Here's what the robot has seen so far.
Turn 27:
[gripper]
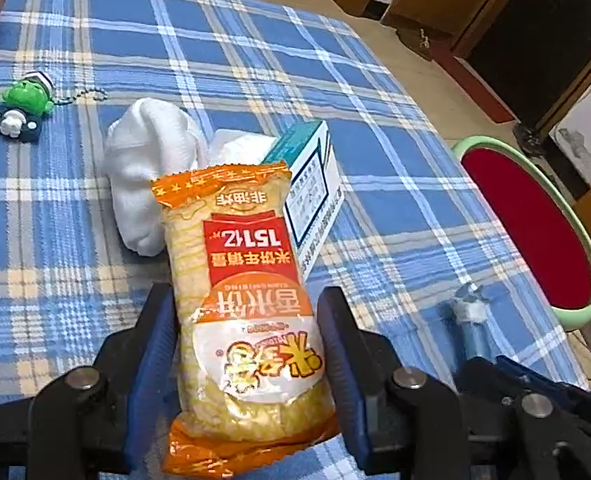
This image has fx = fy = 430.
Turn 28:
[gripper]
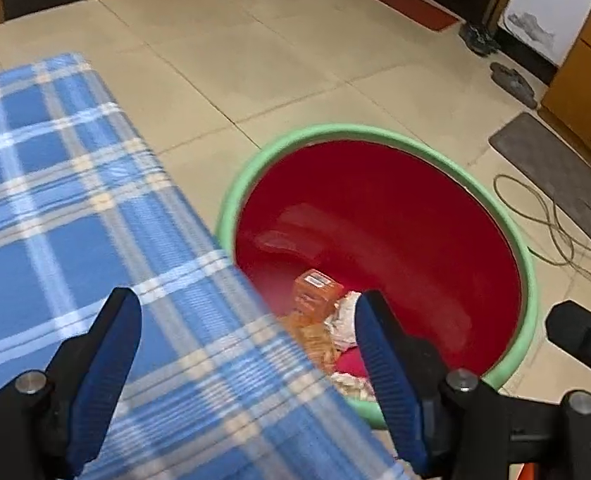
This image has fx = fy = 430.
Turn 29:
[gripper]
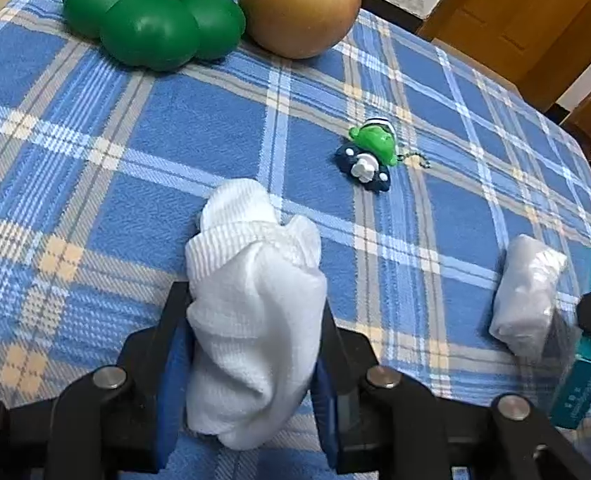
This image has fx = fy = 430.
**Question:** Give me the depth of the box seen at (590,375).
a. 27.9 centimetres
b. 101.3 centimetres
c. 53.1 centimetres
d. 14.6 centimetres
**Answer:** d

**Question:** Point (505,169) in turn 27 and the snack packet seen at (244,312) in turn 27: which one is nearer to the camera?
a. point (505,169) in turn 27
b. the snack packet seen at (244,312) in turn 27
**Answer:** b

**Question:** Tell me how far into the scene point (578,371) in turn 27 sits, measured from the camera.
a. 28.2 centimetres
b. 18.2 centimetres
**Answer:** a

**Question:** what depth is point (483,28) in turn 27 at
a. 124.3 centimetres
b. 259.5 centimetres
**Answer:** b

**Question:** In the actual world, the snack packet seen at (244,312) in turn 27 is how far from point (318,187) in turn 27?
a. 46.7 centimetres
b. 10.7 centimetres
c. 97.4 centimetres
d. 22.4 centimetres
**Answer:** b

